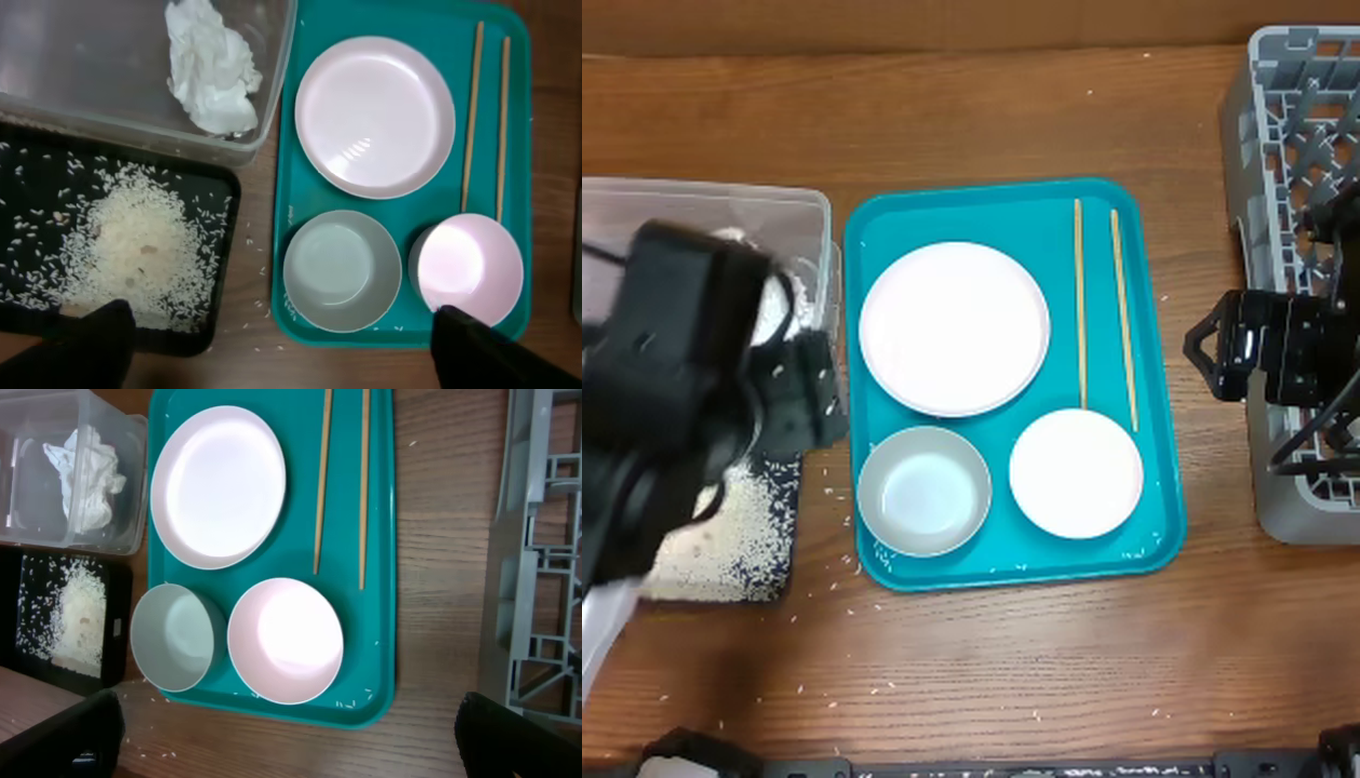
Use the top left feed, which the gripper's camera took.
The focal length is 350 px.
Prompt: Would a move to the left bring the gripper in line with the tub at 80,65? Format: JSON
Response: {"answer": true}

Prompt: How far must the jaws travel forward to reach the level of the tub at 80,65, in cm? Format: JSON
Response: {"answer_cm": 32.4}

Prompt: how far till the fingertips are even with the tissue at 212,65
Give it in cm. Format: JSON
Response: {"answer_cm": 28.3}

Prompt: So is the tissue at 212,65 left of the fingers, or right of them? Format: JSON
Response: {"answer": "left"}

